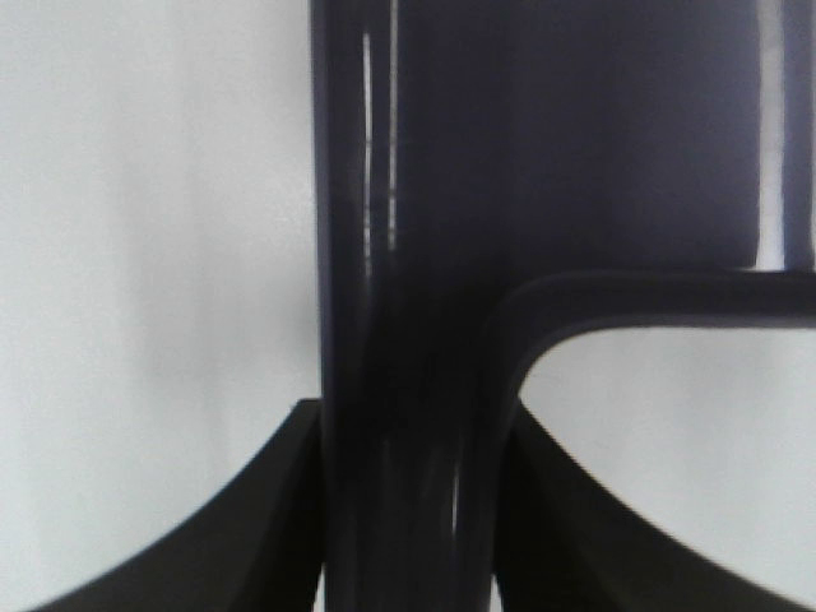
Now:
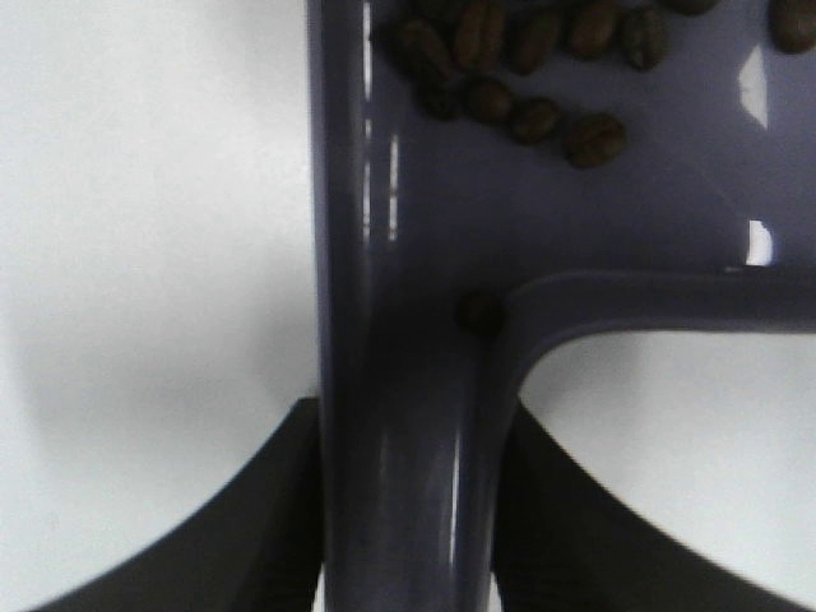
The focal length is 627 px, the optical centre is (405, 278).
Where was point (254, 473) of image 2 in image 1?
on the gripper
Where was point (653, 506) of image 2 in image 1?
[668, 470]
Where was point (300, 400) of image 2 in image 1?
on the gripper
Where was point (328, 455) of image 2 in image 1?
on the gripper
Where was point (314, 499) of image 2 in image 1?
on the gripper
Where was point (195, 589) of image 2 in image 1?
on the gripper
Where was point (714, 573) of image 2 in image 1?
on the gripper
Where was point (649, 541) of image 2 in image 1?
on the gripper
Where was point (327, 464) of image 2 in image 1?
on the gripper
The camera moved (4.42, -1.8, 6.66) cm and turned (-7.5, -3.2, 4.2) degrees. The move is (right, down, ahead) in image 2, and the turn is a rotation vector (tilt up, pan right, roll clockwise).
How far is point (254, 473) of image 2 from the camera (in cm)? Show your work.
Same point in image 1: it moves with the camera, so can't triangulate
Depth ~ 9.0 cm
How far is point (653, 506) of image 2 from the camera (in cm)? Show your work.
Same point in image 1: (668, 470)
Lens distortion: small
With the camera's turn undone = (668, 470) rotated by (7.5, 3.2, -4.2) degrees = (712, 366)
Parallax in y = 366 - 506 = -140 px
Pixels from centre = 366 - 278 = 88 px
Depth = (focal length * move down - pixels from centre * move ahead) / parallax = (627 * (-1.8) - 88 * 6.66) / (-140) = (-1128.6 - 586.08) / (-140) = -1714.68 / (-140) = 12.2 cm
